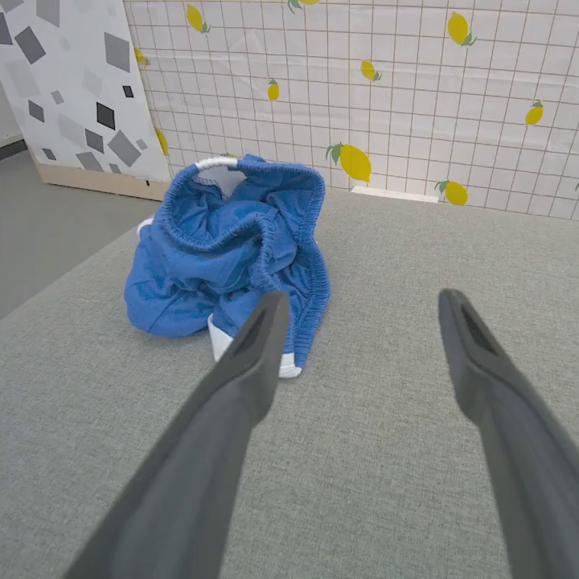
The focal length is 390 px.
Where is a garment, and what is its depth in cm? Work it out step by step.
Position in the image: (228, 248)
Opposite edges: (211, 348), (261, 158)
Size in pixels = sqrt((261 - 211)^2 + (348 - 158)^2) = 196 px
True size ≈ 13.0 cm
Depth = focal length * true size / size in pixels = 390 * 13.0 / 196 = 25.9 cm
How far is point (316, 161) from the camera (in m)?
0.99
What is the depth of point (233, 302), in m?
0.25
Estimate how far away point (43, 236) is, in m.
1.09
